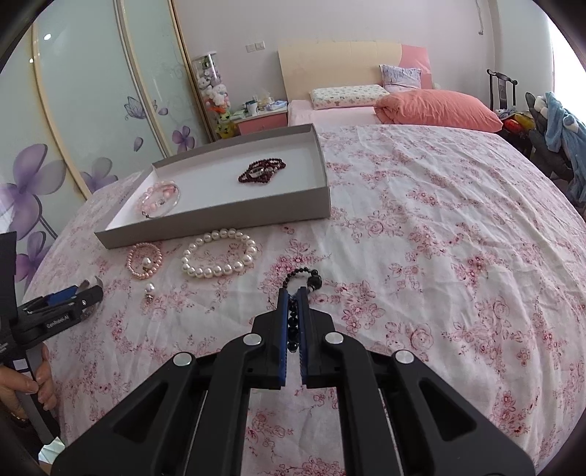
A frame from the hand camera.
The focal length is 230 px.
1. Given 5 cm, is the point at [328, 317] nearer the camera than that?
no
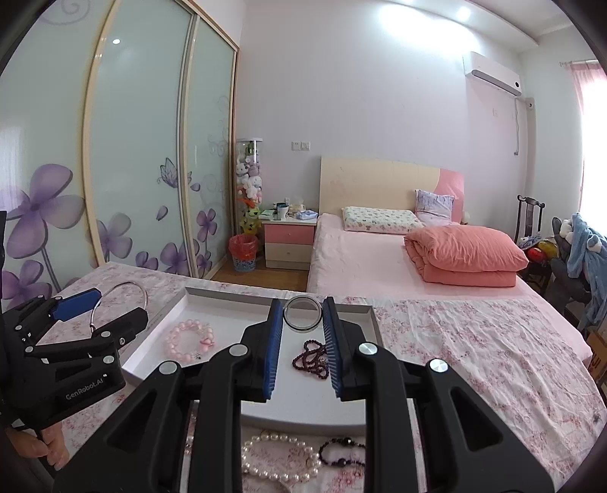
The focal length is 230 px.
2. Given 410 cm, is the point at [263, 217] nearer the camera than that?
yes
